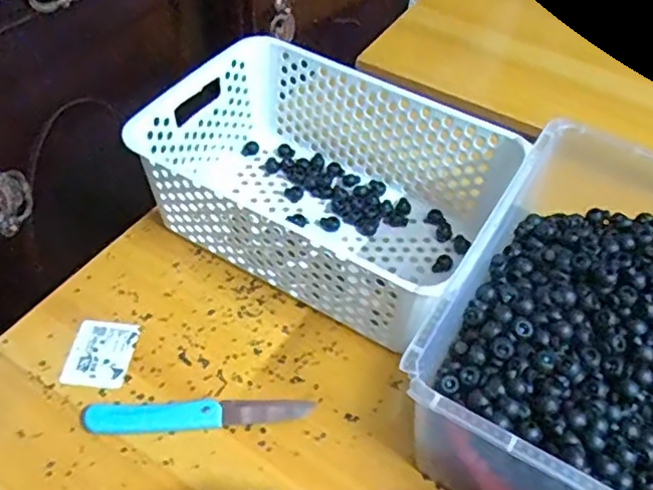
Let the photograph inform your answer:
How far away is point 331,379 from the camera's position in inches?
19.73

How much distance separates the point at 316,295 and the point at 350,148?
0.19 m

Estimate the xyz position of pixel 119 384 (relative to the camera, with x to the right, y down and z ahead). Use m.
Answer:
(-0.165, 0.110, 0.490)

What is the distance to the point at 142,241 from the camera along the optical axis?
58.4 centimetres

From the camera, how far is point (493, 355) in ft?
1.40

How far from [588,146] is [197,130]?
0.36 metres

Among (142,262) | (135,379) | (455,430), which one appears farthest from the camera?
(142,262)

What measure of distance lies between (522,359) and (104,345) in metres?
0.33

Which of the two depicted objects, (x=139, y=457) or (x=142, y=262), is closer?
(x=139, y=457)

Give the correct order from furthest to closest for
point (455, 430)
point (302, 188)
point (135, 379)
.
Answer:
1. point (302, 188)
2. point (135, 379)
3. point (455, 430)

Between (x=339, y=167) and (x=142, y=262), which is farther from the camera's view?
(x=339, y=167)

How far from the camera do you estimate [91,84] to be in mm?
604

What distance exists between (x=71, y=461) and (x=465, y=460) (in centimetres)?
28.2

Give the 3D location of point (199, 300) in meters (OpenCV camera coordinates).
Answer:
(-0.112, 0.049, 0.545)

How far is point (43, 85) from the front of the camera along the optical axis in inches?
21.96

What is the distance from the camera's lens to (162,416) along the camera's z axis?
47.2cm

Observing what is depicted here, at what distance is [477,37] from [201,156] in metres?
1.22

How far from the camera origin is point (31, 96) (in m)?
0.56

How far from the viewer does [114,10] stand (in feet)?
1.87

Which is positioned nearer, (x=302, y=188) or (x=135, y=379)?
(x=135, y=379)

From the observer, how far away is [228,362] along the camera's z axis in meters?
0.51

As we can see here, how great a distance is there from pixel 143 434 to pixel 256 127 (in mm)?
349

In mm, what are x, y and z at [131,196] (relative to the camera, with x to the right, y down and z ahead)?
(-218, -54, 690)
